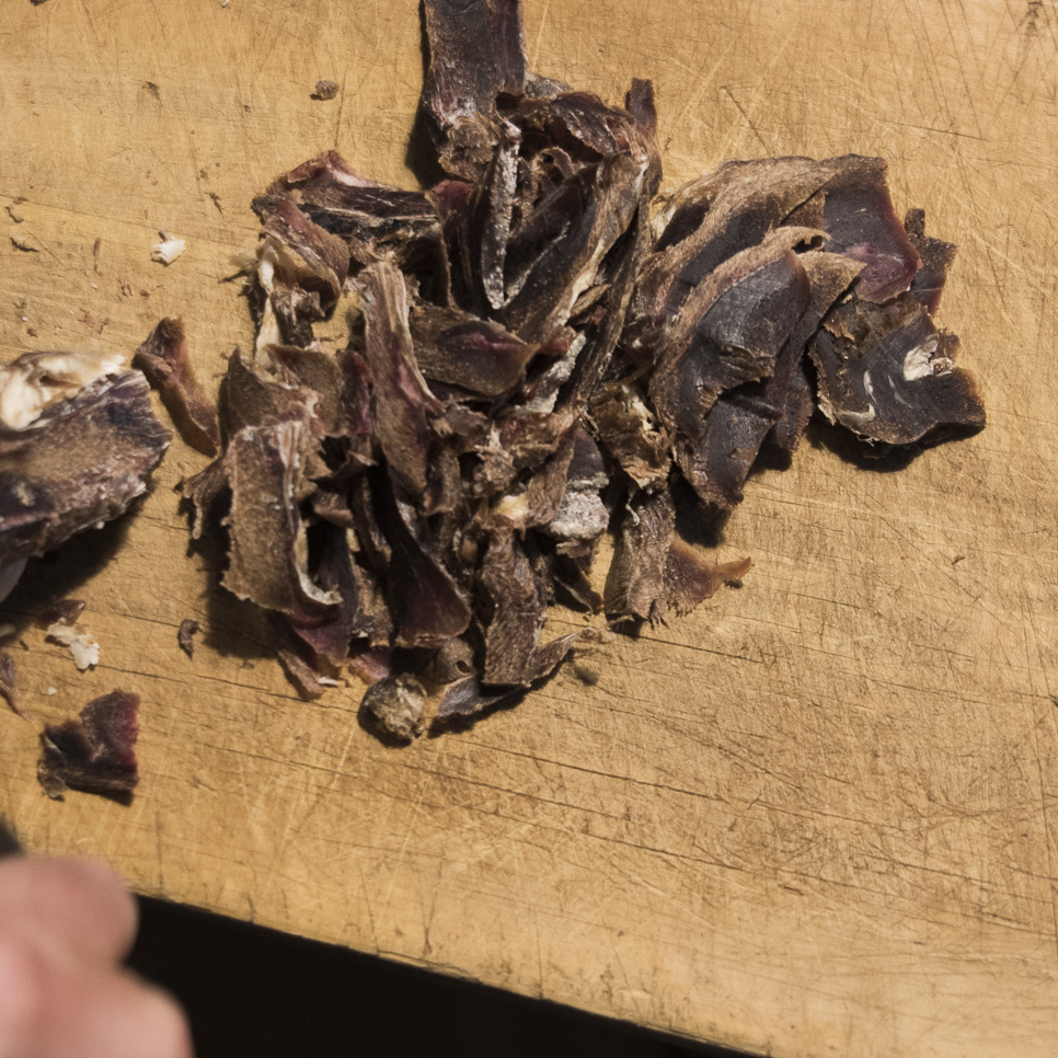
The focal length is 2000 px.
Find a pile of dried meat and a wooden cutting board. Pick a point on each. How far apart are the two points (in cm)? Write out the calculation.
Pile of dried meat: pixel (538, 374), depth ~ 44.0 cm
Wooden cutting board: pixel (888, 651), depth ~ 43.4 cm
Offset in the image plane ~ 9.7 cm
Depth offset = 44.0 - 43.4 = 0.6 cm
Distance = sqrt(offset in the image plane**2 + depth offset**2) = sqrt(9.7**2 + 0.6**2) = 9.7 cm
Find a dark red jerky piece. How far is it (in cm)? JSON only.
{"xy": [740, 352], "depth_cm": 43.0}
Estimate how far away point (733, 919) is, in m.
0.421
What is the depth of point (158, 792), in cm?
43.1
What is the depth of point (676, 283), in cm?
43.8
